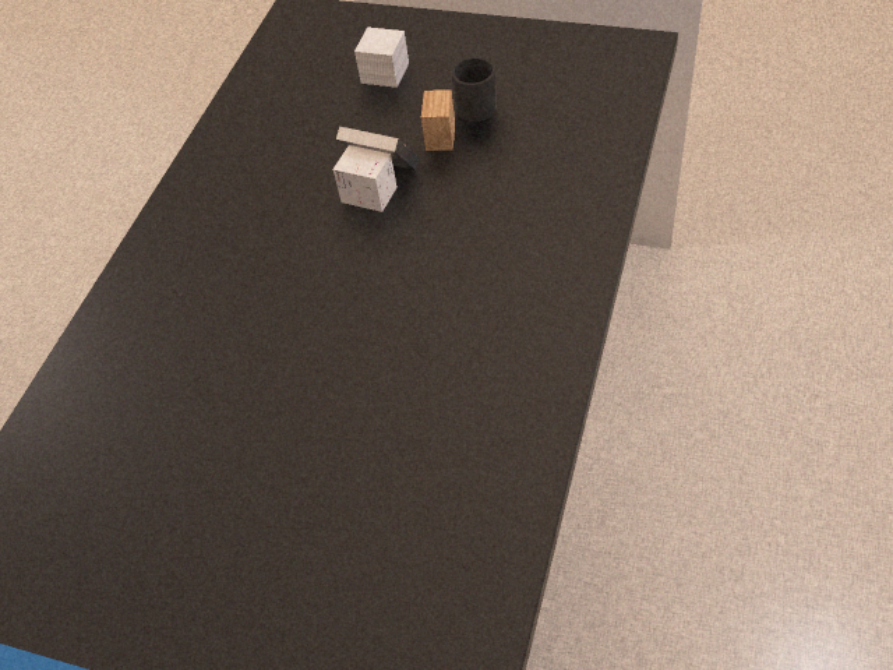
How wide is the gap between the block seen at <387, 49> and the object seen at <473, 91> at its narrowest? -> 8.8 centimeters.
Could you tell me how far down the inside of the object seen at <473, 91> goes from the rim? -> 5.6 centimeters.
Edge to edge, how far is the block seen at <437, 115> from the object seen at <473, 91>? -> 1.0 centimeters.
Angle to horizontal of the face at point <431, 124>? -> 89°.
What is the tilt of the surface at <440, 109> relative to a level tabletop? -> 1°.
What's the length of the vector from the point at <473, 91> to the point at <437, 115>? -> 6.0 centimeters.
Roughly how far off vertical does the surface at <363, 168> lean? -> 88°.
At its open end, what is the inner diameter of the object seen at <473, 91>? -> 4.6 centimeters.
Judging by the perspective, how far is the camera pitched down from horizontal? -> 53°.
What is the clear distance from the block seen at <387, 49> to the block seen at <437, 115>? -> 8.6 centimeters.
